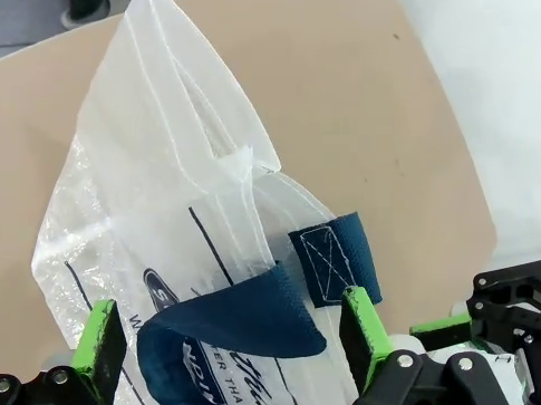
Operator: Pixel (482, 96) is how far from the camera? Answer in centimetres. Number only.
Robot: 108.9
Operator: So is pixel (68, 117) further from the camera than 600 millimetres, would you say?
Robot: No.
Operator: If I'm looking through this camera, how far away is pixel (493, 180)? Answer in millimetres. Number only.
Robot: 1175
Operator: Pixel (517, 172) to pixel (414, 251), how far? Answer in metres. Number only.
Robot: 0.796
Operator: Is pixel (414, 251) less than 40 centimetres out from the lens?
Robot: No.
